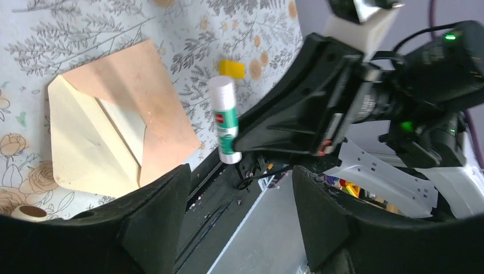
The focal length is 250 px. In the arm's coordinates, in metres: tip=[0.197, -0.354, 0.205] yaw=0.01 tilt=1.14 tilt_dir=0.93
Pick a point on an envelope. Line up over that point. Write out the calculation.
Envelope: pixel (123, 137)
Spot straight below the gripper: (103, 150)
Error right in the picture ≈ 0.023 m
Error up in the picture ≈ 0.013 m
Picture right, in the arm's axes = (cos(yaw), sin(yaw)) = (cos(0.01), sin(0.01)) = (1.000, 0.010)
Picture up, in the arm's axes = (-sin(yaw), cos(yaw)) = (-0.010, 1.000)
Move = error right × picture right + error up × picture up = 0.023 × (1.000, 0.010) + 0.013 × (-0.010, 1.000) = (0.023, 0.013) m
New position = tip + move = (0.197, -0.354) + (0.023, 0.013) = (0.220, -0.341) m
Distance to move = √(0.023² + 0.013²) = 0.026 m
Lined up to begin with (within 0.02 m)? 0.026 ≥ 0.02, so no
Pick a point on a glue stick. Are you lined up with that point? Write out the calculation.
Glue stick: pixel (221, 83)
Spot straight below the gripper: (103, 150)
Error right in the picture ≈ 0.024 m
Error up in the picture ≈ 0.059 m
Picture right, in the arm's axes = (cos(yaw), sin(yaw)) = (cos(0.01), sin(0.01)) = (1.000, 0.010)
Picture up, in the arm's axes = (-sin(yaw), cos(yaw)) = (-0.010, 1.000)
Move = error right × picture right + error up × picture up = 0.024 × (1.000, 0.010) + 0.059 × (-0.010, 1.000) = (0.023, 0.059) m
New position = tip + move = (0.197, -0.354) + (0.023, 0.059) = (0.220, -0.295) m
Distance to move = √(0.023² + 0.059²) = 0.063 m
Lined up (within 0.02 m)? 0.063 ≥ 0.02, so no
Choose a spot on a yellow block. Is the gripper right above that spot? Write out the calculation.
Yellow block: pixel (232, 68)
Spot straight below the gripper: (103, 150)
Error right in the picture ≈ 0.203 m
Error up in the picture ≈ 0.120 m
Picture right, in the arm's axes = (cos(yaw), sin(yaw)) = (cos(0.01), sin(0.01)) = (1.000, 0.010)
Picture up, in the arm's axes = (-sin(yaw), cos(yaw)) = (-0.010, 1.000)
Move = error right × picture right + error up × picture up = 0.203 × (1.000, 0.010) + 0.120 × (-0.010, 1.000) = (0.202, 0.122) m
New position = tip + move = (0.197, -0.354) + (0.202, 0.122) = (0.399, -0.232) m
Distance to move = √(0.202² + 0.122²) = 0.236 m
Lined up (within 0.02 m)? 0.236 ≥ 0.02, so no
